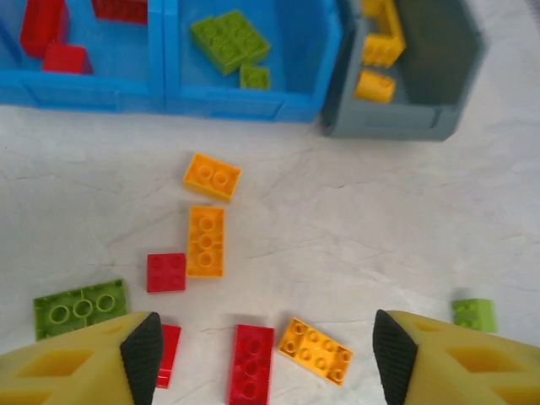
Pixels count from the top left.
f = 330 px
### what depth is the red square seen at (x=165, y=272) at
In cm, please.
27.6 centimetres

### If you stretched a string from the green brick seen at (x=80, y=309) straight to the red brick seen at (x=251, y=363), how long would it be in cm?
14.1 centimetres

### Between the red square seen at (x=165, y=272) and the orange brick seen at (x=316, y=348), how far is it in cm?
14.4 centimetres

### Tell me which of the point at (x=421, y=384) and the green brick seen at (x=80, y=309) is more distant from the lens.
the green brick seen at (x=80, y=309)

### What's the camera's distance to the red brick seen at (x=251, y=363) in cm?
26.8 centimetres

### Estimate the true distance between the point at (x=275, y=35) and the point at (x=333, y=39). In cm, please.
14.8 centimetres

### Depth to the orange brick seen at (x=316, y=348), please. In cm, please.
28.5 centimetres

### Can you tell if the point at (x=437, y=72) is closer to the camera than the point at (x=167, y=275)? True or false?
false

